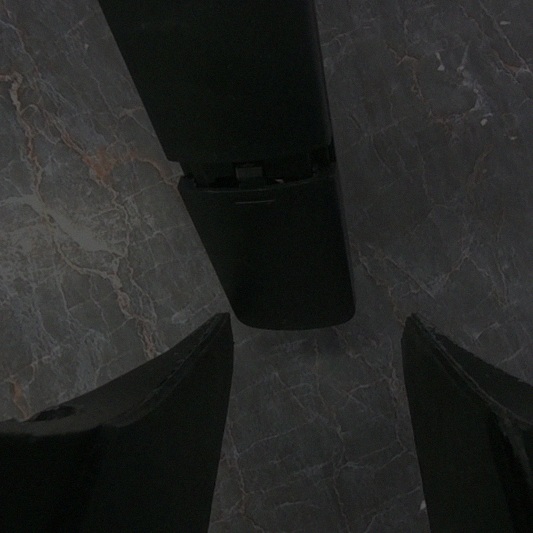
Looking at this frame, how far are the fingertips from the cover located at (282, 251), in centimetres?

3.4 centimetres

